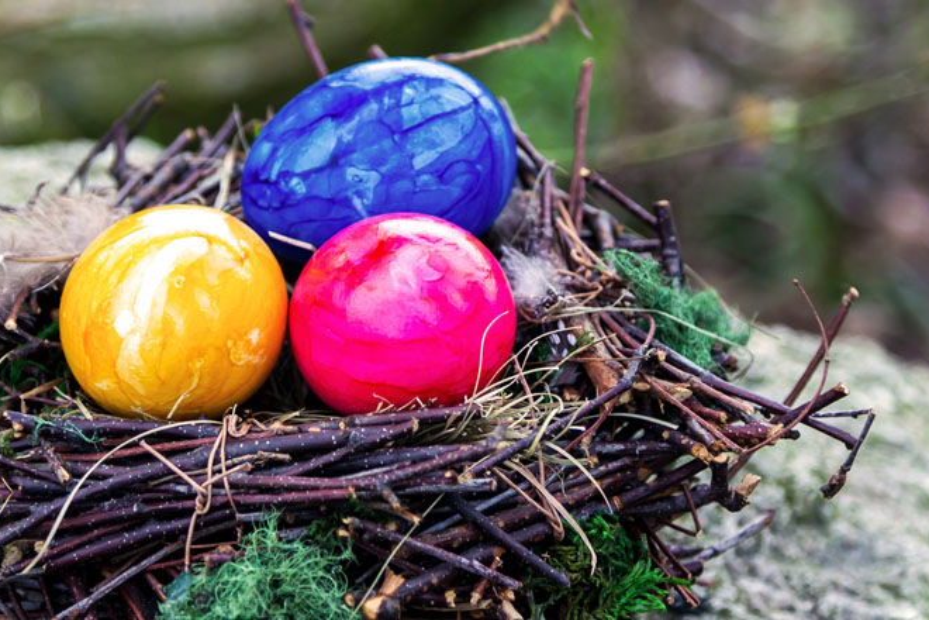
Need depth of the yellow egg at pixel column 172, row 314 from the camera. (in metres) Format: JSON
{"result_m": 0.248}
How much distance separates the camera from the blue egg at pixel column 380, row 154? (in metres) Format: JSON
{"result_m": 0.269}
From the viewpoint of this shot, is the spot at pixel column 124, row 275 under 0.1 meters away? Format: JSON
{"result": false}
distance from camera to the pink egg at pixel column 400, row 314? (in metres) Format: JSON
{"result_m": 0.247}
